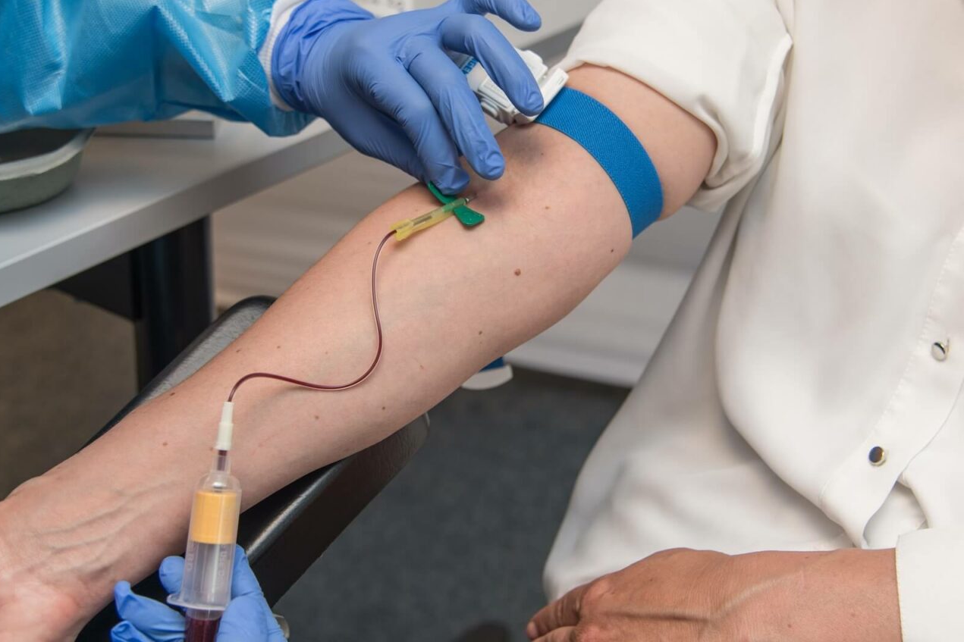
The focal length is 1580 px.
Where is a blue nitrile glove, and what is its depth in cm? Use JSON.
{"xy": [407, 76], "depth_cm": 87.1}
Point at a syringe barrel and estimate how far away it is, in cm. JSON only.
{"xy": [210, 546], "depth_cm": 72.1}
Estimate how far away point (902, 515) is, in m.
0.81
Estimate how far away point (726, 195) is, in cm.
89.6
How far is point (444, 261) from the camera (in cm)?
83.8
